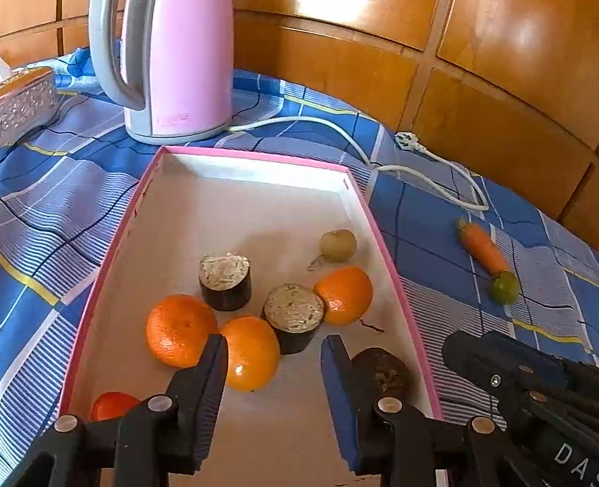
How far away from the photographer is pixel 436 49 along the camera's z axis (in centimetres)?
40.1

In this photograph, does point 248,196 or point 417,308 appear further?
point 248,196

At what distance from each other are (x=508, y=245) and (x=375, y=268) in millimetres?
242

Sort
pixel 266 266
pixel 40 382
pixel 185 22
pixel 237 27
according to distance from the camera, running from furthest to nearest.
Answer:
pixel 237 27
pixel 185 22
pixel 266 266
pixel 40 382

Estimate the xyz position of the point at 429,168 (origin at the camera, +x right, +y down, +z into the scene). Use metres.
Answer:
(0.195, -0.113, 0.439)

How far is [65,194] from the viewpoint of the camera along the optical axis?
245mm

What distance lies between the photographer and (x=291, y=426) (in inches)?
5.90

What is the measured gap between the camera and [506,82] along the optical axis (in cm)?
39.1

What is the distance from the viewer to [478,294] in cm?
27.6

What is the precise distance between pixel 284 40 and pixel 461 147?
1.123 feet

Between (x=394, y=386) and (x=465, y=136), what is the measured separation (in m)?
0.468

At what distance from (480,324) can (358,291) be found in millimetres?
146

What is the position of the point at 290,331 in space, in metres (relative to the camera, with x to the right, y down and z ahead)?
(-0.004, 0.047, 0.166)

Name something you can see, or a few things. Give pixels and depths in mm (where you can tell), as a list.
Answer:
- kettle (172, 48): 269 mm
- tray (130, 229): 204 mm
- tissue box (3, 115)

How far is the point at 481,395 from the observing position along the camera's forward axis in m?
0.189

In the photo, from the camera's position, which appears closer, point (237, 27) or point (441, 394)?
point (441, 394)

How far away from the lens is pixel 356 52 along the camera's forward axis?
1.425 ft

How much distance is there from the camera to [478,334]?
238mm
